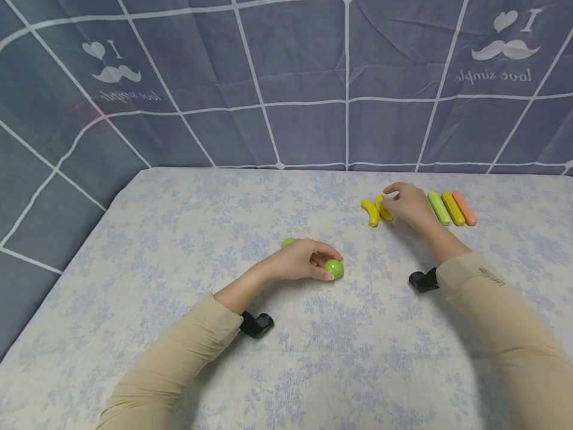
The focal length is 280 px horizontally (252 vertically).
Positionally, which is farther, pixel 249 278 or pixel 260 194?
pixel 260 194

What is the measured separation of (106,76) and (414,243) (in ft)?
2.070

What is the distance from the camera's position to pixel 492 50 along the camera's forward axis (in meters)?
0.399

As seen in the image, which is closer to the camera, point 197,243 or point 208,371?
point 208,371

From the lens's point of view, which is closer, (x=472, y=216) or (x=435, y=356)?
(x=435, y=356)

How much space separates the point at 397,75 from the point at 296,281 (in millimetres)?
417

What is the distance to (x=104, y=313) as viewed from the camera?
0.472 meters

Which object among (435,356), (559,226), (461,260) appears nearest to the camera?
(461,260)

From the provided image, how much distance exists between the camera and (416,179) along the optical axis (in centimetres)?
59.0

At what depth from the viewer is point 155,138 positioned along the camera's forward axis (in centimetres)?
62.8

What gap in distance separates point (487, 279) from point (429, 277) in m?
0.094

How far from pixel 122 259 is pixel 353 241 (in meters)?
0.423

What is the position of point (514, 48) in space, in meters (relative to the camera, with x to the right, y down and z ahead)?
(0.337, -0.275, 0.389)

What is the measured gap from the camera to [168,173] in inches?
26.68

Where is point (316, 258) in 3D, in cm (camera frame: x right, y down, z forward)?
(5.2, 8.2, 47.9)

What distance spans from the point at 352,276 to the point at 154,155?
0.530 metres

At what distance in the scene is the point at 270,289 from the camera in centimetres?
47.1

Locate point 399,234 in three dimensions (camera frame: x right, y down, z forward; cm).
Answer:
(21.2, 4.0, 51.2)

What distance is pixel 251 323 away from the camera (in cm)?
38.9

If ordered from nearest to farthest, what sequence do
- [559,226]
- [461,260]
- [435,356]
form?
[461,260] < [435,356] < [559,226]

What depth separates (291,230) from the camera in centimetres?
54.4

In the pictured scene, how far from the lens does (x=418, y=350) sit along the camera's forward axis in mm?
385

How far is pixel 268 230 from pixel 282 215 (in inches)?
1.89
